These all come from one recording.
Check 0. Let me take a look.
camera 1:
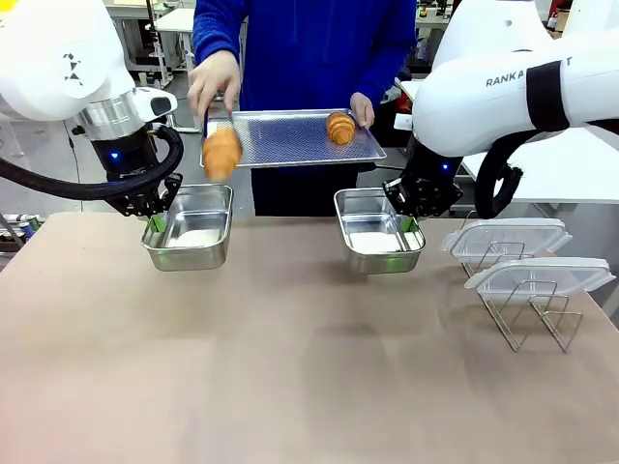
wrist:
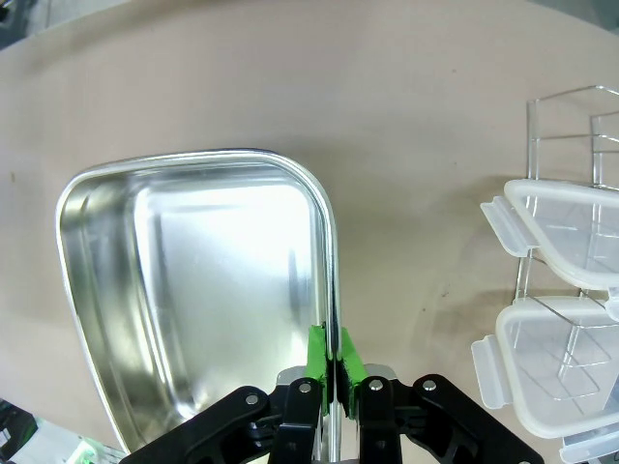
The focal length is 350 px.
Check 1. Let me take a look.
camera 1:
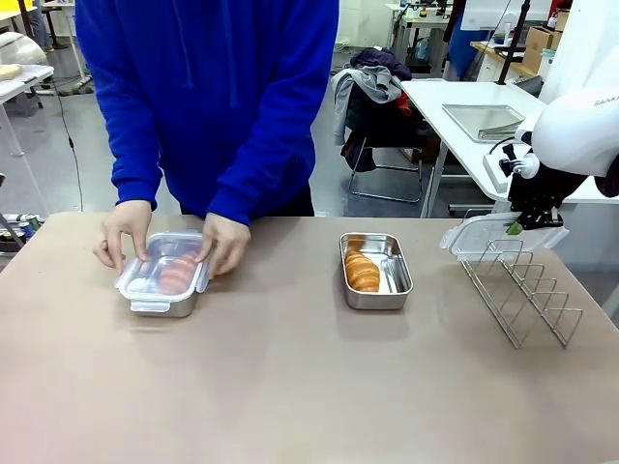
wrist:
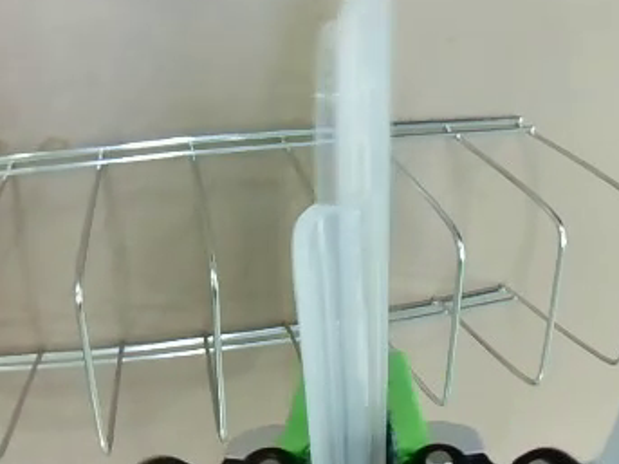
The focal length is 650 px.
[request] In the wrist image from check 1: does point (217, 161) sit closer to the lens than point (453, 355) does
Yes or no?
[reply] yes
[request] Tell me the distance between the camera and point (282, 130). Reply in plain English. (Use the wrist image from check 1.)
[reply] That's 0.265 m.
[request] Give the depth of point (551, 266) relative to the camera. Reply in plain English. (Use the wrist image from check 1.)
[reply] It's roughly 0.321 m from the lens.
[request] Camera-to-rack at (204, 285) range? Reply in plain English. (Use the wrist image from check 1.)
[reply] It's 0.283 m away.
